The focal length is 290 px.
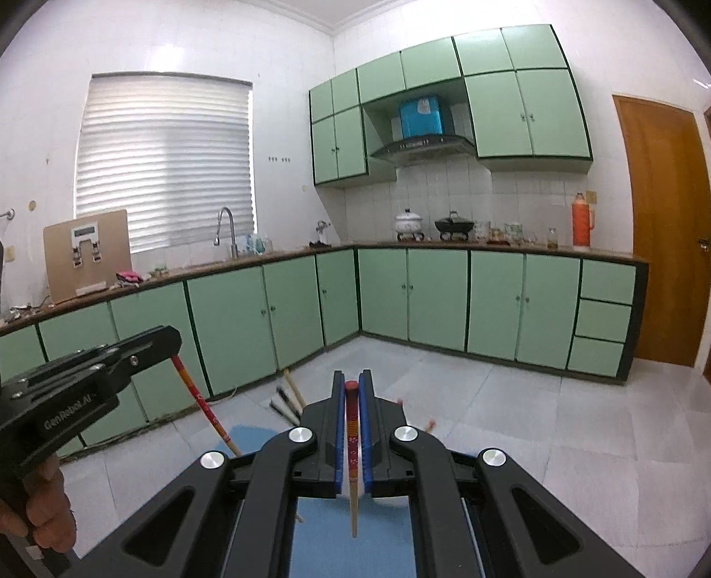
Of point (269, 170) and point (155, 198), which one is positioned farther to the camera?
point (269, 170)

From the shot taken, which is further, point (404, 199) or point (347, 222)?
point (347, 222)

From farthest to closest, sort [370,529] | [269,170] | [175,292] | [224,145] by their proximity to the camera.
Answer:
[269,170], [224,145], [175,292], [370,529]

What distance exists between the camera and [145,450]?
95.4cm

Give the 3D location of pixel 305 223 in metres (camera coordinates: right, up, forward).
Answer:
(-0.462, 0.609, 2.560)

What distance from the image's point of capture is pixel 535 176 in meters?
1.741

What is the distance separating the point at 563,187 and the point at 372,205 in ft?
5.936

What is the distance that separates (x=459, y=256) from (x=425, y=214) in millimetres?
804

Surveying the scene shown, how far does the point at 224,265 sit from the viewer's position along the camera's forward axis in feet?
4.964

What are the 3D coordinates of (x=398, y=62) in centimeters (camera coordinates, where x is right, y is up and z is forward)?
(34.5, 182.6, 173.5)

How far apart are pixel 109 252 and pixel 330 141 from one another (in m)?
2.018

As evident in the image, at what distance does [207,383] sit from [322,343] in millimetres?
924

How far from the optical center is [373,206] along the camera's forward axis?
276.5 centimetres

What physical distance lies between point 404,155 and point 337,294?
1.229 m

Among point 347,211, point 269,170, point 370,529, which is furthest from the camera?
point 347,211

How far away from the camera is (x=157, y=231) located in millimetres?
1563

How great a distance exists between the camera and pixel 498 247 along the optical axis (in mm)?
1582

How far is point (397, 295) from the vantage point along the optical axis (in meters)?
2.148

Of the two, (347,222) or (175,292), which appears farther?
(347,222)

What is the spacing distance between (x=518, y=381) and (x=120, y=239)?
2432 millimetres

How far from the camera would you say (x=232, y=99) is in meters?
1.830

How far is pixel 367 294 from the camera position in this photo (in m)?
2.335

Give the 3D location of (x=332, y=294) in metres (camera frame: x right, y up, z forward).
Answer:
(-0.177, -0.040, 2.154)
